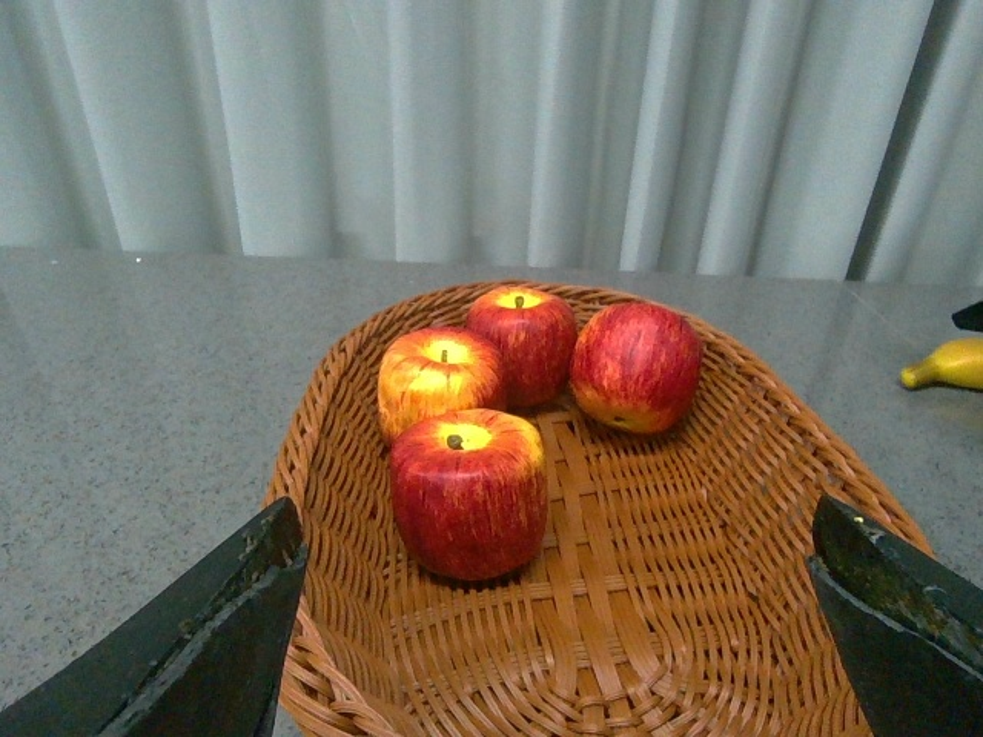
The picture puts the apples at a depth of 9 inches.
